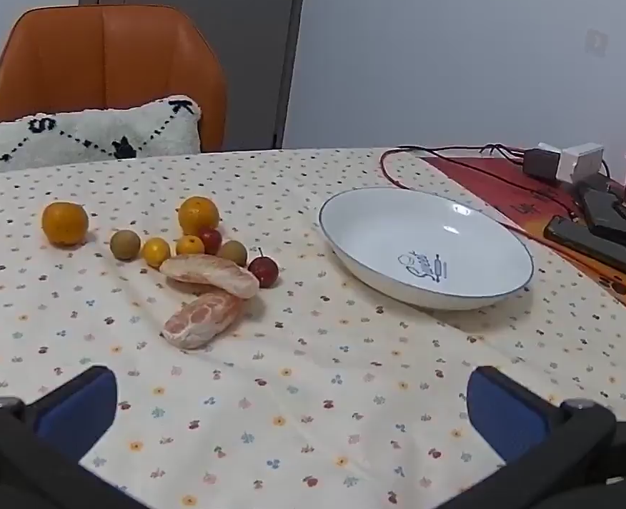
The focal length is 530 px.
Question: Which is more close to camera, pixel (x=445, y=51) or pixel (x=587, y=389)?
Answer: pixel (x=587, y=389)

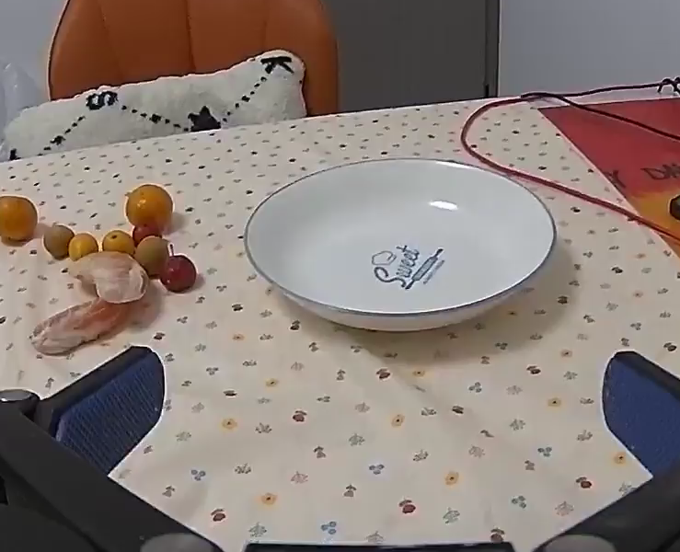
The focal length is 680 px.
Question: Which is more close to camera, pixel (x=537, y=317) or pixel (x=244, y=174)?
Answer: pixel (x=537, y=317)

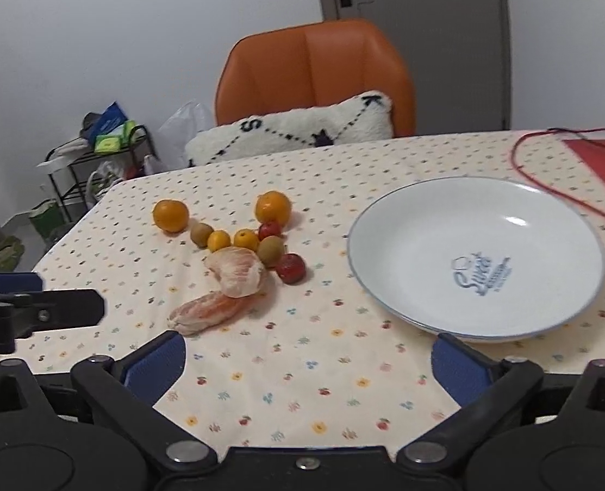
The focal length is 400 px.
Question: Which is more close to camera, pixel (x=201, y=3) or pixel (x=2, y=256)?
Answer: pixel (x=201, y=3)

